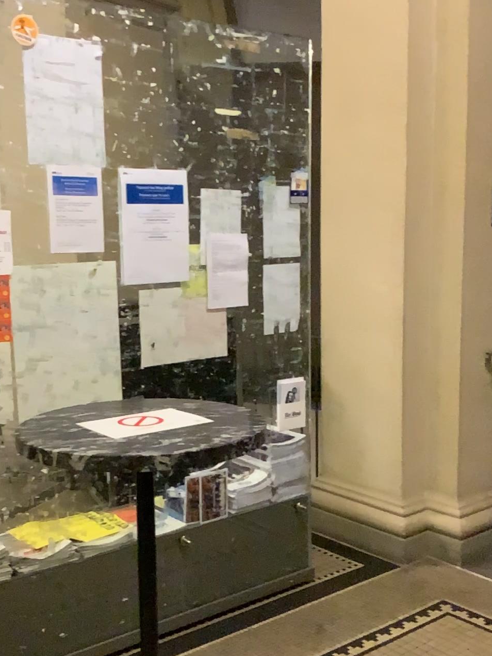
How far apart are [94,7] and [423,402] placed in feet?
7.65

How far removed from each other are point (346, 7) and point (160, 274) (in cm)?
181

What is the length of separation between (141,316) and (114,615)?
116 cm

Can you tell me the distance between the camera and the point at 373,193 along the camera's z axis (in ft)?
13.1

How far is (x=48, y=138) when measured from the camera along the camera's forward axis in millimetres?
2793

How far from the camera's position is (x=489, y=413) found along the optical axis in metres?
4.21

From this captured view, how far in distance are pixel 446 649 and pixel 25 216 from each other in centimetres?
223

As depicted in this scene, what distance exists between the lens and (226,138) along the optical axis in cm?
328

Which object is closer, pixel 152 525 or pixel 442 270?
pixel 152 525

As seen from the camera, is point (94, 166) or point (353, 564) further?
point (353, 564)

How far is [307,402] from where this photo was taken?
4303mm

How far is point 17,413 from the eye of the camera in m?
2.79

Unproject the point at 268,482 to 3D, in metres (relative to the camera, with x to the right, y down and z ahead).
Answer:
(0.10, 0.68, 3.60)

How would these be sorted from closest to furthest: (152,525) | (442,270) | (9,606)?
(9,606) → (152,525) → (442,270)

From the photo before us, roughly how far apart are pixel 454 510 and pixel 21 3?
295 cm

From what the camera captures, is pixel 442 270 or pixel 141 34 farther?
pixel 442 270

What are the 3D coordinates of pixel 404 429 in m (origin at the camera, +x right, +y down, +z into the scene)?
(0.77, 0.49, 4.03)

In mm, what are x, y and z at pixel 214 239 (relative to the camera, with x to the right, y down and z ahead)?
(-126, -352, 3283)

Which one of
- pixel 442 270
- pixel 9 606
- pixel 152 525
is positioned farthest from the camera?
pixel 442 270

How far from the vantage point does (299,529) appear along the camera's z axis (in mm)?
3735

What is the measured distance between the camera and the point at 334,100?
412cm

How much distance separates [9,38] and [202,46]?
0.79m

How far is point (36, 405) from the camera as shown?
2830mm
